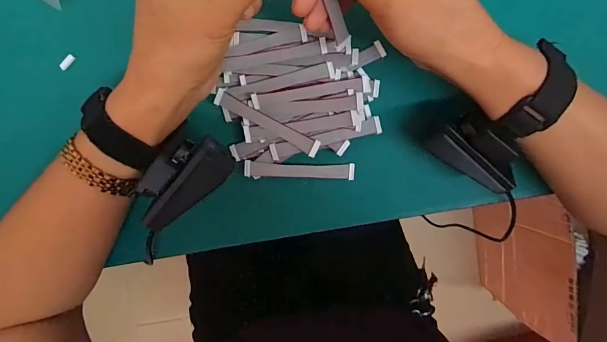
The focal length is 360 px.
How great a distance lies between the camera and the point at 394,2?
0.194m

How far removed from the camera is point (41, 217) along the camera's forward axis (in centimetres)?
23.9

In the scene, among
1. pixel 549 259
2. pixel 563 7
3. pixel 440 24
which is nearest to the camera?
pixel 440 24

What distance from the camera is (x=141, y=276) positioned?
1238 mm

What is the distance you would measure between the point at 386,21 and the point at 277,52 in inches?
4.06

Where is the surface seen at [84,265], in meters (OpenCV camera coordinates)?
(-0.164, 0.070, 0.269)

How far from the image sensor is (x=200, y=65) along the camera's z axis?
0.205 metres

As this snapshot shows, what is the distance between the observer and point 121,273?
3.935 ft

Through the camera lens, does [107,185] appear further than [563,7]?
No

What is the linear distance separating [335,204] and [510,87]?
153mm

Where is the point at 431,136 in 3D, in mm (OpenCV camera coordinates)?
(99, -27, 279)

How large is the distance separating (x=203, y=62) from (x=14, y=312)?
0.224m

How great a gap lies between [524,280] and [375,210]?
743mm

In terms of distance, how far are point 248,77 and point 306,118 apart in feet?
0.183

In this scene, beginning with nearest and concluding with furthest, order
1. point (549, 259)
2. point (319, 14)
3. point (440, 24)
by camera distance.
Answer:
point (440, 24) < point (319, 14) < point (549, 259)

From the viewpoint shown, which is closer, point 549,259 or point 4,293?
point 4,293

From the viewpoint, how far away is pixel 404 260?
1.625 ft

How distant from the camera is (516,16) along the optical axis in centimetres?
48.7

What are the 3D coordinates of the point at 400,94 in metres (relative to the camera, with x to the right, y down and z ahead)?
(0.076, -0.061, 0.285)

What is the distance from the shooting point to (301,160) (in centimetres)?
29.3

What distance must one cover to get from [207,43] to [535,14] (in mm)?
460

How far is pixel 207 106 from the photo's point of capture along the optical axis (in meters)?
0.290

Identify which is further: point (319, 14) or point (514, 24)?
point (514, 24)
